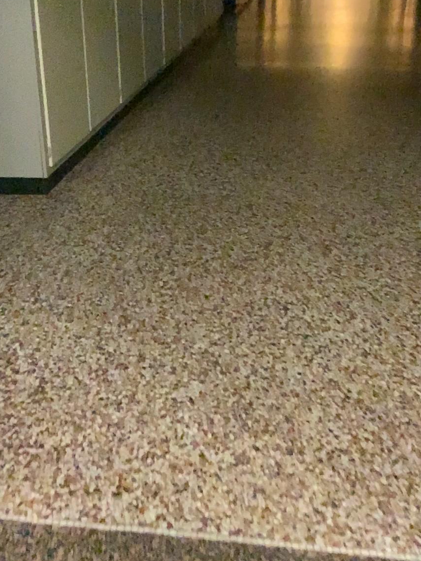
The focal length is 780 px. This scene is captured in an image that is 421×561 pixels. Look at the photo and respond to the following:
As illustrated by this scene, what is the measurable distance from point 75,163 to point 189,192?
0.77m

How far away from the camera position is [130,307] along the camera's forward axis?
284 centimetres

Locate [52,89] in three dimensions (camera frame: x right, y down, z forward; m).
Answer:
(-0.76, -0.92, 3.77)

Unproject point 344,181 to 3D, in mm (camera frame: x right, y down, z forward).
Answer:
(695, -512, 4020)

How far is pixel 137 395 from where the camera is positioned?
237 cm

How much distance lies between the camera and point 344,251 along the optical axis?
10.7 feet

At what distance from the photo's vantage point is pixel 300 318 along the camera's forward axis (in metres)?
2.76

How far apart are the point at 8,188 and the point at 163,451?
6.92 ft

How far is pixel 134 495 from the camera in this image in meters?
1.99

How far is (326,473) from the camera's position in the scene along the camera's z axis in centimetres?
205

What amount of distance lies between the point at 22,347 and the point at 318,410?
3.23ft

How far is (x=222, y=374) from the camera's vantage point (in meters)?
2.47

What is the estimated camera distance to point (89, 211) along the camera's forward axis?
3675 mm

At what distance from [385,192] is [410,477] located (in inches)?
82.5

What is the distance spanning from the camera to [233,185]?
3.98 m

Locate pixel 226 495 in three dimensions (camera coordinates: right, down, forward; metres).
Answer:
(0.04, 0.53, 1.99)
